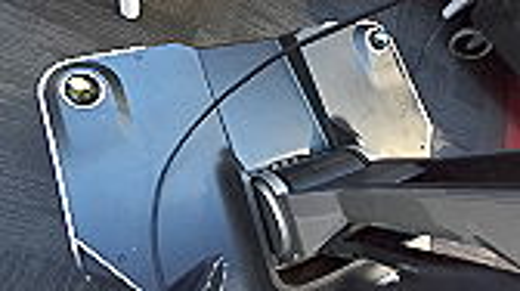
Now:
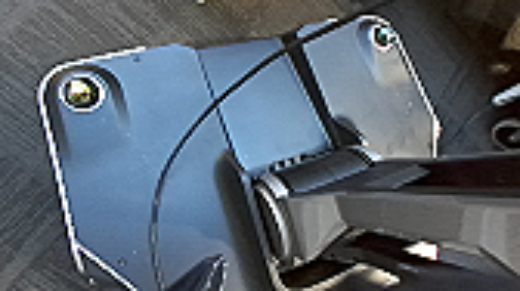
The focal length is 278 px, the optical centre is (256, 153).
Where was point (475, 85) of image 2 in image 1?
[423, 4]
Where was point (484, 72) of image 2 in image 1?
out of view
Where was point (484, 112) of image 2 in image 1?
[439, 28]
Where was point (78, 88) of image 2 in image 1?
moved
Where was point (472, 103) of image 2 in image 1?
[425, 23]
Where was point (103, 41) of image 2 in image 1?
hidden
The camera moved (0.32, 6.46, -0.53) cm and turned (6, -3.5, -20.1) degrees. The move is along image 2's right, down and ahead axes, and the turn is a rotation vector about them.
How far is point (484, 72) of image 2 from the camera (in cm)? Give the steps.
Match in image 1: out of view, so can't triangulate
Depth by eye ≈ 108.9 cm
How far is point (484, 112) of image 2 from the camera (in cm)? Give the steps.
Match in image 1: (439, 28)
Lens distortion: small
Without the rotation = (439, 28) rotated by (-6, 3.5, 20.1) degrees = (486, 129)
Parallax in y = 129 − 112 = 17 px
Pixels from centre = 129 − 153 = -24 px
Depth = (focal length × move down − pixels from centre × move ahead) ÷ parallax = (278 × 6.46 − (-24) × (-0.53)) ÷ 17 = (1795.88 − 12.72) ÷ 17 = 1783.16 ÷ 17 = 104.9 cm
